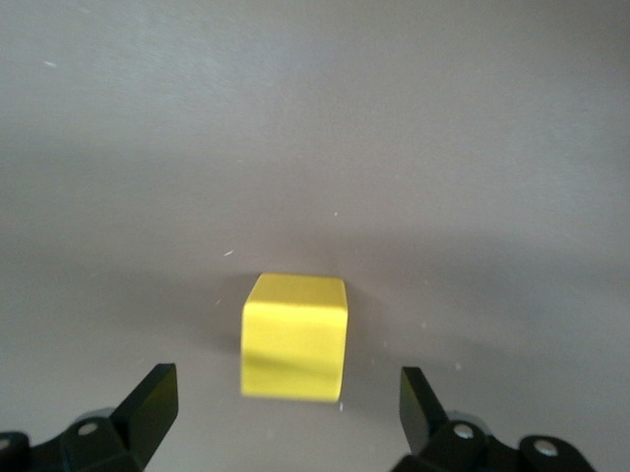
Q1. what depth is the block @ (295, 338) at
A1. 7.1 inches

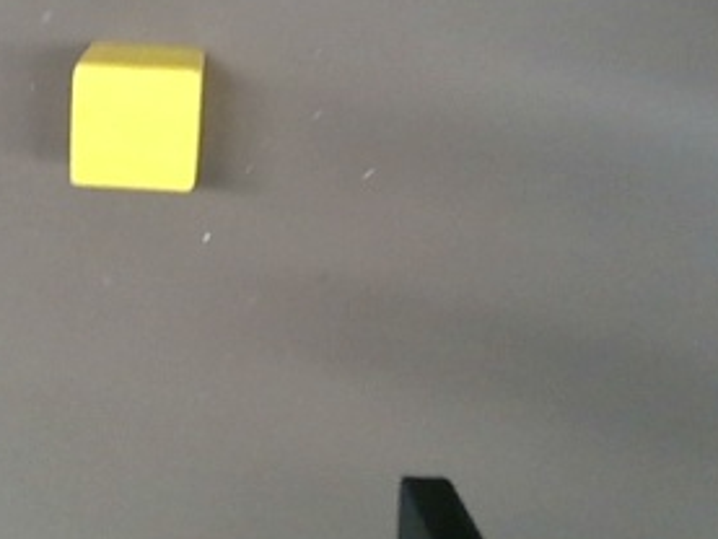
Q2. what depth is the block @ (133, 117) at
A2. 14.7 inches

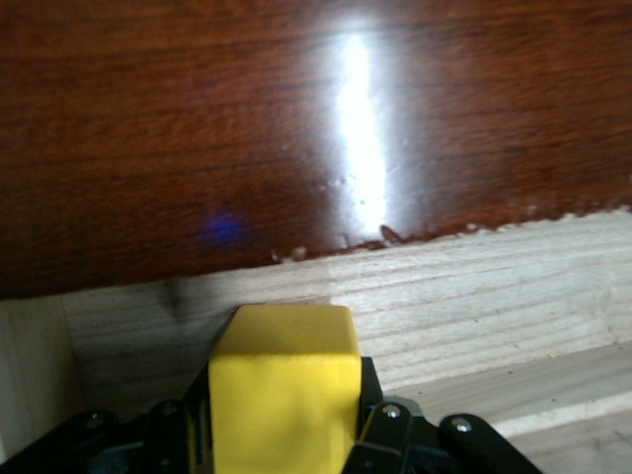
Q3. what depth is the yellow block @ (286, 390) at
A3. 5.0 inches

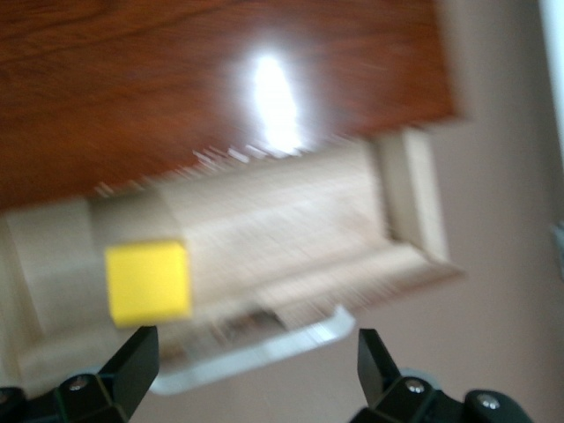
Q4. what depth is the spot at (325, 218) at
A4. 12.4 inches

